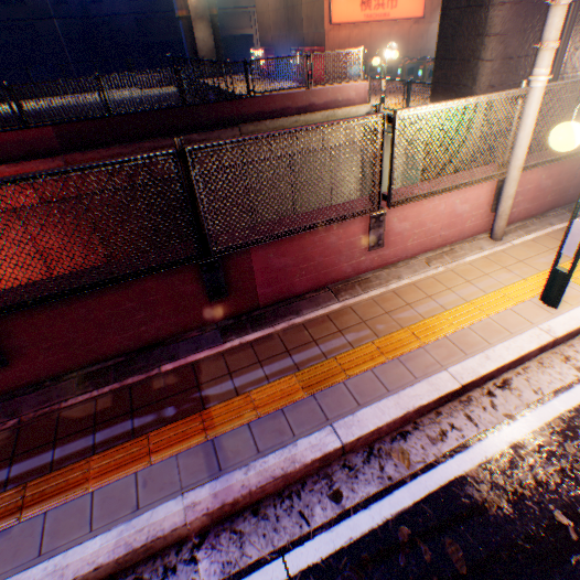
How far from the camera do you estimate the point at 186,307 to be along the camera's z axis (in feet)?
14.1

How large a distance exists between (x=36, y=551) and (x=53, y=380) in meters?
1.74

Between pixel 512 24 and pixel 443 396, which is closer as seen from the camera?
pixel 443 396

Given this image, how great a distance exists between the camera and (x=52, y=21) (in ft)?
108

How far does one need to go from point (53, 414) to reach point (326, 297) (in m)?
3.33

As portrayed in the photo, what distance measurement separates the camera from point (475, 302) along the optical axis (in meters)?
4.52

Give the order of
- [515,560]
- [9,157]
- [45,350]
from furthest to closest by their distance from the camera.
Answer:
[9,157]
[45,350]
[515,560]

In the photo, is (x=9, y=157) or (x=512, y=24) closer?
(x=512, y=24)

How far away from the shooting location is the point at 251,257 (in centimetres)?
428

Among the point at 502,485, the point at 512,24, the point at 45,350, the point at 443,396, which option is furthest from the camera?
the point at 512,24

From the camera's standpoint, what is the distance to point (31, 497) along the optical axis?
3119mm

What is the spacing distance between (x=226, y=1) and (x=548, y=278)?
152 ft

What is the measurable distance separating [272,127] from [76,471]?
43.4 feet

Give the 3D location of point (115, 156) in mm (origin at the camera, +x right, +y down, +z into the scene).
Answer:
(-6027, -4667, 12185)

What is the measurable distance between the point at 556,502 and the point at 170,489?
314 centimetres

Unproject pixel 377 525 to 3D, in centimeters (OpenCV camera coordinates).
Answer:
(70, 185, 288)

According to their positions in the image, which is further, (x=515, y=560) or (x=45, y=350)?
(x=45, y=350)

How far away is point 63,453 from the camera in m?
3.41

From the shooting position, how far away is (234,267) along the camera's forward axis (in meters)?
4.26

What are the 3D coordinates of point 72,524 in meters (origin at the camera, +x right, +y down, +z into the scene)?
(-1.69, 1.82, 2.92)

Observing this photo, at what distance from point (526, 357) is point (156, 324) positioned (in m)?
4.25

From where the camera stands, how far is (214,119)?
13.1 m

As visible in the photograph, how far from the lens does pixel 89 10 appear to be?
34.8 meters
